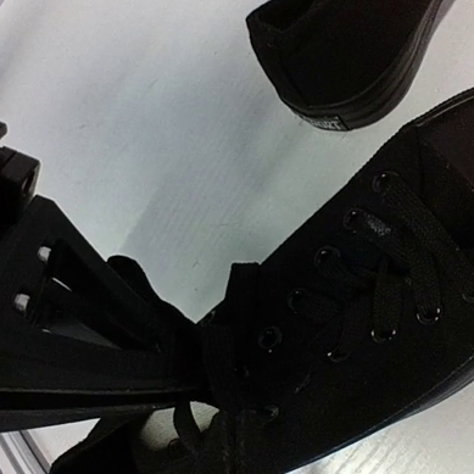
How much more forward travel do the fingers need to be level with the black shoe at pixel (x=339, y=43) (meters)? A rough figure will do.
0.10m
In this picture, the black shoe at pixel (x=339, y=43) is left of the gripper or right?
Right
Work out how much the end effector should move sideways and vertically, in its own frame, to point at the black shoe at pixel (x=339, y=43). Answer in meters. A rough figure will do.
Right 0.04m / up 0.08m
